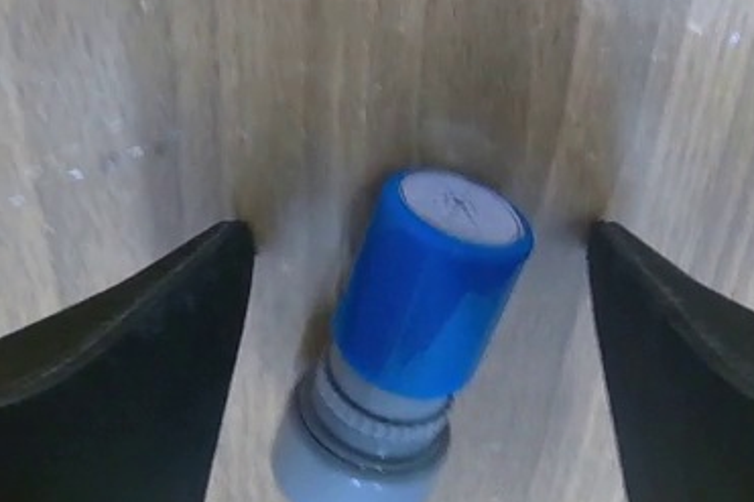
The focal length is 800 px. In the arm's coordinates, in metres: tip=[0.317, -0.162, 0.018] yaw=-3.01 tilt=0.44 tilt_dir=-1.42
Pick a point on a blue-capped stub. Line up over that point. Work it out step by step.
Blue-capped stub: pixel (444, 251)
Where the gripper would land: (418, 240)
Offset right in the image ≈ 0.006 m
Offset up in the image ≈ 0.012 m
Image right, in the arm's axes = (cos(yaw), sin(yaw)) = (cos(-3.01), sin(-3.01)) = (-0.991, -0.131)
Image up, in the arm's axes = (-sin(yaw), cos(yaw)) = (0.131, -0.991)
Move = offset right × image right + offset up × image up = 0.006 × (-0.991, -0.131) + 0.012 × (0.131, -0.991) = (-0.004, -0.013) m
Goal = tip + move = (0.317, -0.162) + (-0.004, -0.013) = (0.313, -0.175) m
Length of the move = √((-0.004)² + (-0.013)²) = 0.014 m
Already lined up (within 0.02 m)? 0.014 < 0.02, so yes
